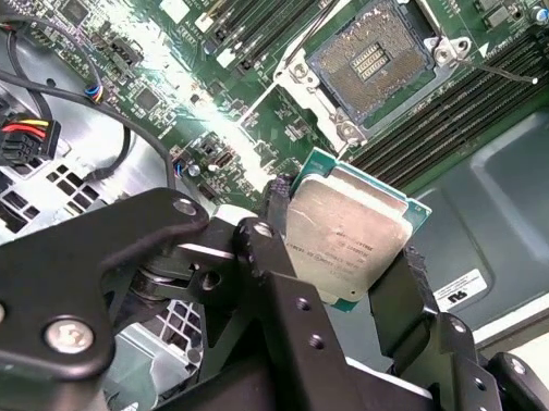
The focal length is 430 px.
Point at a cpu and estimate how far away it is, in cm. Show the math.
Position in the image: (345, 244)
Opposite edges: (288, 201), (391, 263)
Apparent span = sqrt((391 - 288)^2 + (263 - 201)^2) = 120 px
Physical span: about 4.3 cm
Depth = focal length * physical span / apparent span = 430 * 4.3 / 120 = 15.4 cm
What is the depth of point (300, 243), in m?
0.149
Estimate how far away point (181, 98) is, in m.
0.272
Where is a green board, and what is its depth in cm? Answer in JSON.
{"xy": [371, 60], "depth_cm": 25.6}
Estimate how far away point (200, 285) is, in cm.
10.8
